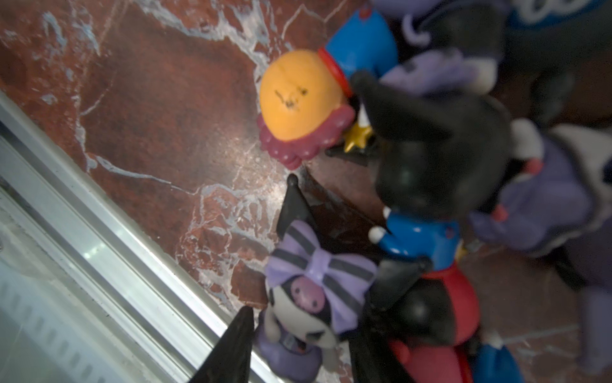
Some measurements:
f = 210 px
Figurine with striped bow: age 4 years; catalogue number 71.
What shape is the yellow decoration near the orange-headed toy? It is shaped like a star.
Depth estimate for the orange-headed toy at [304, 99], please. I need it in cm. 6.0
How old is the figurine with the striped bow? 4 years.
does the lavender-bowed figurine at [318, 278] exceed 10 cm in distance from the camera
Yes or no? no
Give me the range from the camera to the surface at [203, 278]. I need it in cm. 11.3
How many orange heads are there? Just one.
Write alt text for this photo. A gripper reaches toward colorful cartoon figurines on a reddish-brown marbled surface beside a metal rail.
